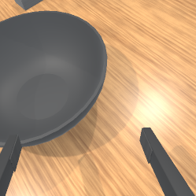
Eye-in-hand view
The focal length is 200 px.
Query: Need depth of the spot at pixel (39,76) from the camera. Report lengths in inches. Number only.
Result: 11.5
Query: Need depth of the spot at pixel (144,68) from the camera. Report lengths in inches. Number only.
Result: 11.3
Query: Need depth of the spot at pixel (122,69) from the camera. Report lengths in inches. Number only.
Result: 11.4
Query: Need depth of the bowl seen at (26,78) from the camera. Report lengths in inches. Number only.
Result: 11.4
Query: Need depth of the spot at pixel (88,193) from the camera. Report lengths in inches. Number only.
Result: 8.1
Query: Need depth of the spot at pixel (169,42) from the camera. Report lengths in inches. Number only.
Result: 12.1
